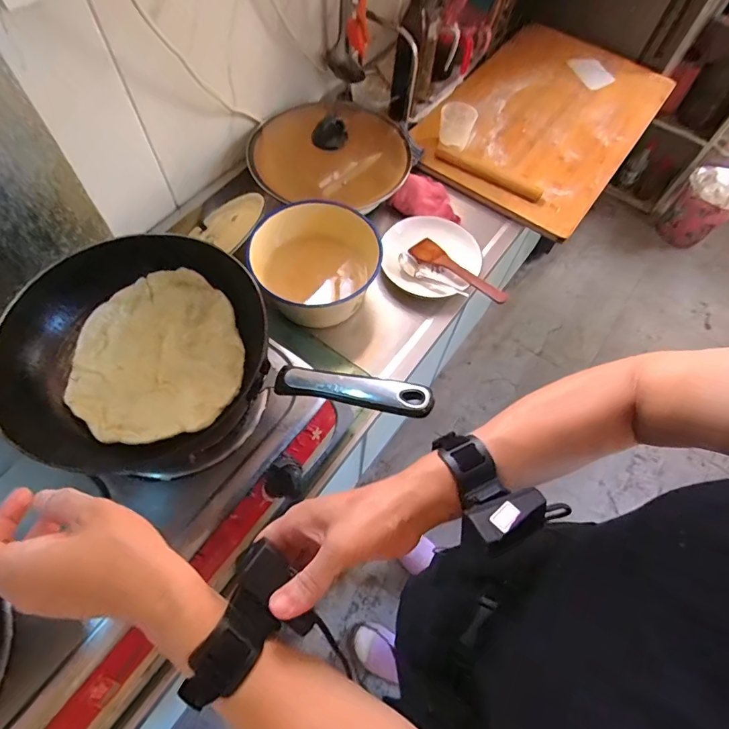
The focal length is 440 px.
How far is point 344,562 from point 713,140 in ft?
8.294

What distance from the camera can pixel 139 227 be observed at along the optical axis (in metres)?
0.829

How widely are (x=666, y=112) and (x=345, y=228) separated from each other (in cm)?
171.9

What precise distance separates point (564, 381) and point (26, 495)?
0.441m

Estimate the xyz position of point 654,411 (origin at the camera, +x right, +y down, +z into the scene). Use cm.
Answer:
(22.0, 3.6, 33.7)

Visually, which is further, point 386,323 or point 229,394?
point 386,323

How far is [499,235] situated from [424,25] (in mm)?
457

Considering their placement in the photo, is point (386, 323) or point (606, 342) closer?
point (386, 323)

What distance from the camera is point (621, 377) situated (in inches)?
14.17

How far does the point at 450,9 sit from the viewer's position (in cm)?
102.7

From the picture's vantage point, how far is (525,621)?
0.363 meters

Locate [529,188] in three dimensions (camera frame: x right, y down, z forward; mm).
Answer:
(369, -393, 991)

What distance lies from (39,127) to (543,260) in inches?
78.28

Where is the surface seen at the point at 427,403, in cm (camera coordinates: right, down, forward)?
(6.3, 3.9, 44.6)

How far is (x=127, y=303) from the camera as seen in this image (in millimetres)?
640

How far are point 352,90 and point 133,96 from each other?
56.4 cm

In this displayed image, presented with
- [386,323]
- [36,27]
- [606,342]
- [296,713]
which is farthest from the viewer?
[606,342]

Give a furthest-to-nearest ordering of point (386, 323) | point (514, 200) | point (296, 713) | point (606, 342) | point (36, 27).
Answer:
point (606, 342)
point (514, 200)
point (386, 323)
point (36, 27)
point (296, 713)

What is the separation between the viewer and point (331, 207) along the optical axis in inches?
30.77

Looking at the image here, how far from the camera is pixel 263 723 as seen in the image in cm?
28.3

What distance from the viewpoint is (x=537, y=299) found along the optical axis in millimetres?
2034

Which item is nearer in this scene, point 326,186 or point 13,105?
point 13,105

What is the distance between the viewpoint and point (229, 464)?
0.620 m
